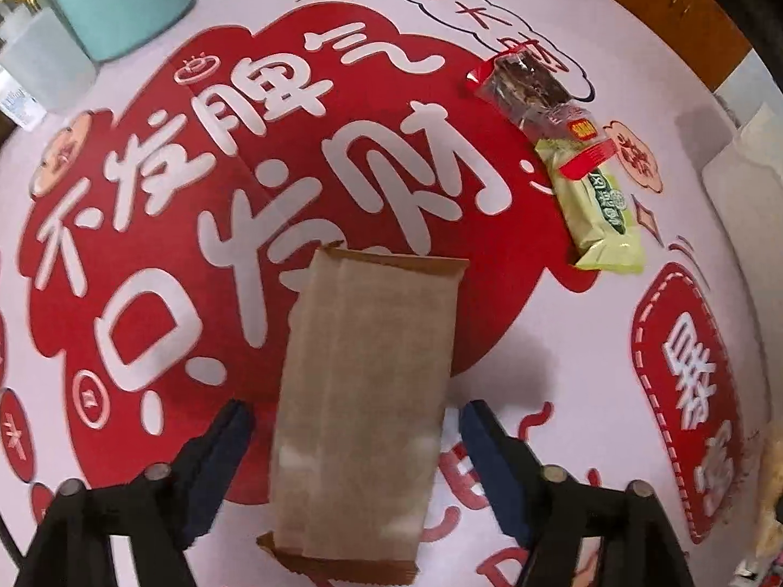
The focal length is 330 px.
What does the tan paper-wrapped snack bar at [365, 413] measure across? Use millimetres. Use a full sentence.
Side to side, the width of the tan paper-wrapped snack bar at [365, 413] is about 56 mm.

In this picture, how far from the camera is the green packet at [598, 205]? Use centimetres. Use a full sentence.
The camera is separated from the green packet at [598, 205] by 11.4 cm.

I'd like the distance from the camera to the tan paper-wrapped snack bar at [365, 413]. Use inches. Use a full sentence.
In this image, the depth of the tan paper-wrapped snack bar at [365, 413] is roughly 4.1 in.

